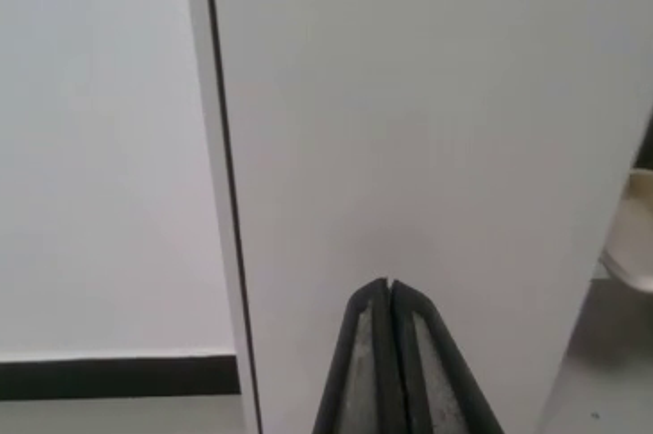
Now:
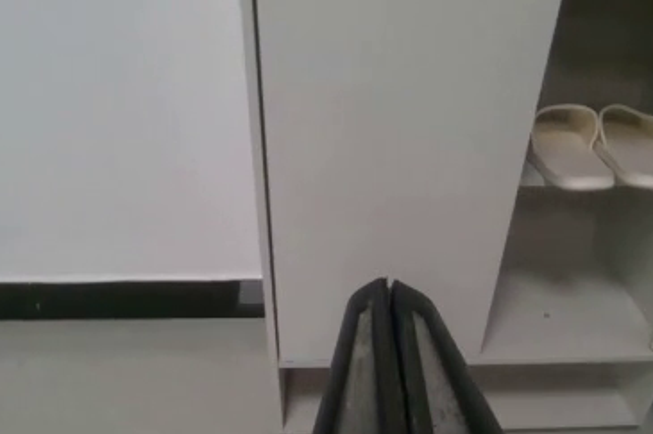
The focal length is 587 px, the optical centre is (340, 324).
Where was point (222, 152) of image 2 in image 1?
[196, 216]
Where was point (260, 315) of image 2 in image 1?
[248, 394]
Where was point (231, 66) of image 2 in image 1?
[203, 116]
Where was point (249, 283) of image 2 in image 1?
[225, 359]
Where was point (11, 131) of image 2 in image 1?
out of view
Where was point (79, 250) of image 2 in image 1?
[30, 326]
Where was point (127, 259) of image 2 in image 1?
[89, 335]
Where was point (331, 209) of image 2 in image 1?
[327, 331]
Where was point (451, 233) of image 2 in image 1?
[488, 353]
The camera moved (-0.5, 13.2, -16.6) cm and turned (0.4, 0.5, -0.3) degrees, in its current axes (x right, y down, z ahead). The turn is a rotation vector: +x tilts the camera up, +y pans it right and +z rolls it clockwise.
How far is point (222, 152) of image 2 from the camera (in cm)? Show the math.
Same point in image 1: (196, 216)
Lens distortion: small
Corrected for the turn = (196, 216) rotated by (-0.4, -0.5, 0.3) degrees = (191, 219)
Disparity in y = 219 - 152 = 67 px
Pixels from centre = 219 - 324 = -105 px
Depth = (focal length * move down - pixels from centre * move ahead) / disparity = (587 * 13.2 - (-105) * (-16.6)) / 67 = (7748.4 - 1743) / 67 = 6005.4 / 67 = 89.6 cm
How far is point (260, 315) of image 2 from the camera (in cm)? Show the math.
Same point in image 1: (248, 394)
Lens distortion: small
Corrected for the turn = (248, 394) rotated by (-0.4, -0.5, 0.3) degrees = (242, 398)
Disparity in y = 398 - 315 = 83 px
Pixels from centre = 398 - 324 = 74 px
Depth = (focal length * move down - pixels from centre * move ahead) / disparity = (587 * 13.2 - 74 * (-16.6)) / 83 = (7748.4 - (-1228.4)) / 83 = 8976.8 / 83 = 108.2 cm
